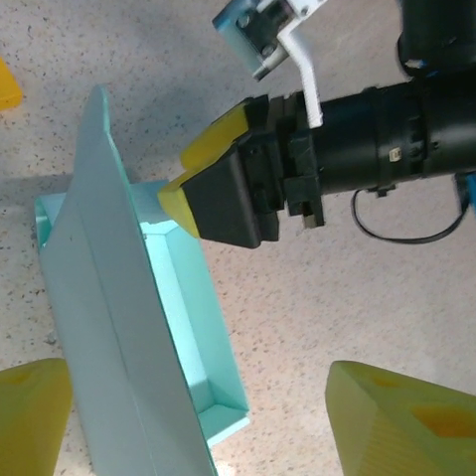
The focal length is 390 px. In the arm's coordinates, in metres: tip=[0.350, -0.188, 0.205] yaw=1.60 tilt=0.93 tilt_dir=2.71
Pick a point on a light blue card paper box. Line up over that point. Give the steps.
Light blue card paper box: pixel (114, 298)
Where the gripper would land: (160, 377)
Offset right in the image ≈ -0.008 m
Offset up in the image ≈ 0.025 m
Image right, in the arm's axes = (cos(yaw), sin(yaw)) = (cos(1.60), sin(1.60)) = (-0.029, 1.000)
Image up, in the arm's axes = (-sin(yaw), cos(yaw)) = (-1.000, -0.029)
Move = offset right * image right + offset up * image up = -0.008 * (-0.029, 1.000) + 0.025 * (-1.000, -0.029) = (-0.025, -0.009) m
Goal = tip + move = (0.350, -0.188) + (-0.025, -0.009) = (0.325, -0.197) m
Length of the move = sqrt((-0.025)^2 + (-0.009)^2) = 0.027 m
Lined up already (within 0.02 m)? 0.027 >= 0.02, so no
